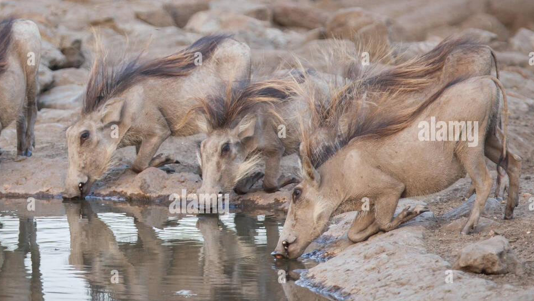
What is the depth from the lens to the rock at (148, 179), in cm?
930.5
